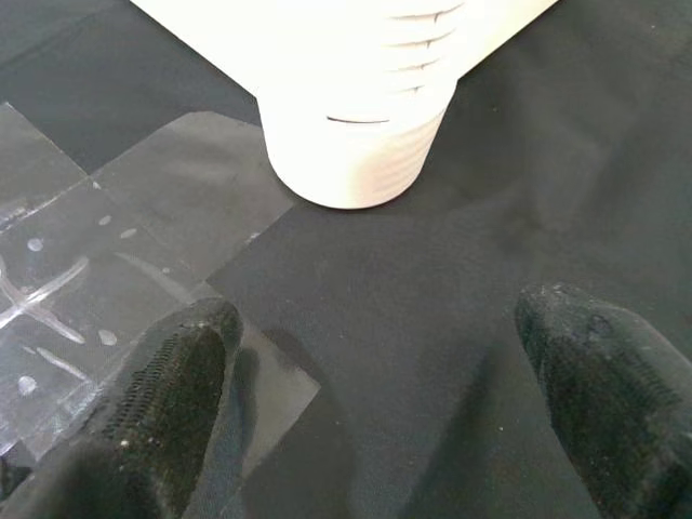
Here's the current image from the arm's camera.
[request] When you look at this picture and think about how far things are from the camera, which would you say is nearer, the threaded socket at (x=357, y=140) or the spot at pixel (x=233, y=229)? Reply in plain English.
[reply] The threaded socket at (x=357, y=140), I think.
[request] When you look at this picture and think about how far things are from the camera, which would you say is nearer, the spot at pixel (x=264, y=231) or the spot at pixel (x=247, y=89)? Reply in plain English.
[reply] The spot at pixel (x=264, y=231), I think.
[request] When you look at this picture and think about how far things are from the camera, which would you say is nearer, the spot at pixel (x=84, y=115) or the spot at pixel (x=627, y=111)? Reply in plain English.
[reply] The spot at pixel (x=84, y=115), I think.
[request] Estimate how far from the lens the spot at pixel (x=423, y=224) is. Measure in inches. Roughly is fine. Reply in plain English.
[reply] It's 6 inches away.
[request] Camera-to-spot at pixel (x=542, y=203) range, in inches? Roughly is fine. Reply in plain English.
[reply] It's 7 inches away.
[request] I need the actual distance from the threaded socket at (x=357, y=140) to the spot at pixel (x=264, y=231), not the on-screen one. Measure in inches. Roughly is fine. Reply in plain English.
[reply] The distance is about 2 inches.
